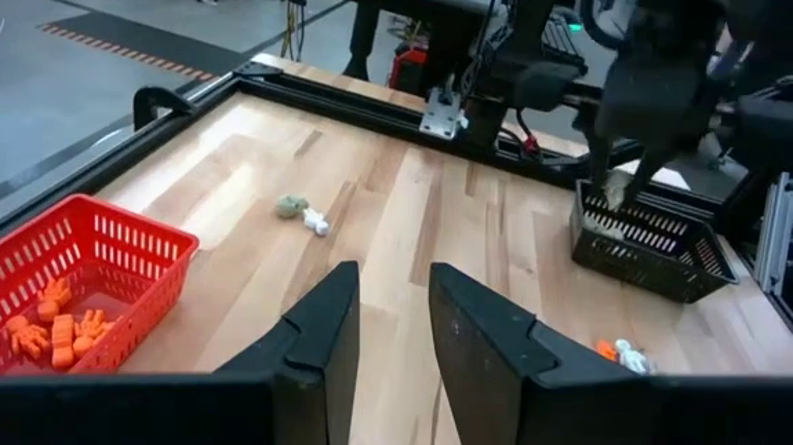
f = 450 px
> If the camera panned right, would the orange skeleton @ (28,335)'s distance from the centre of the view grow?
yes
> Reading the photo left to right like a line of English text, do you come to the orange skeleton after or before the photo's centre?
before
> Sliding the camera sideways to get the red basket @ (120,255) out of the shot quickest, which way should it move, left or right?
right
